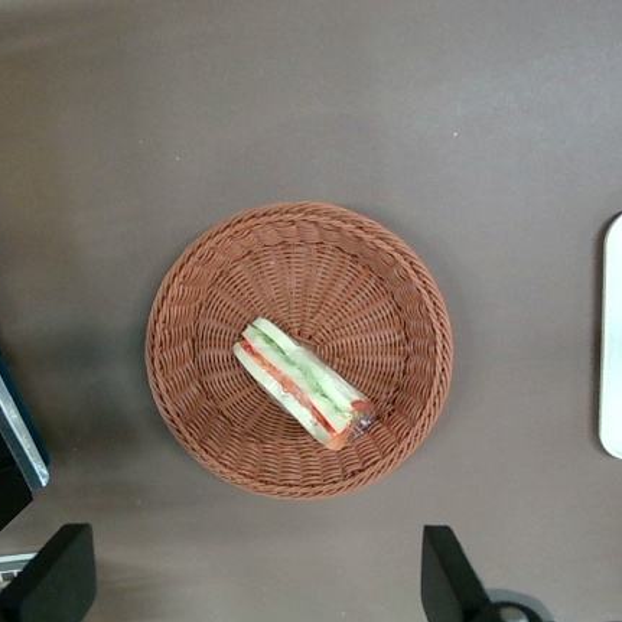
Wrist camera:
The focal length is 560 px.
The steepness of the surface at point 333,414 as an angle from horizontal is 38°.
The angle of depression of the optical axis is 79°.
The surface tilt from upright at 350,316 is 88°.
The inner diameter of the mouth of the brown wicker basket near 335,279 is 27.3 cm.
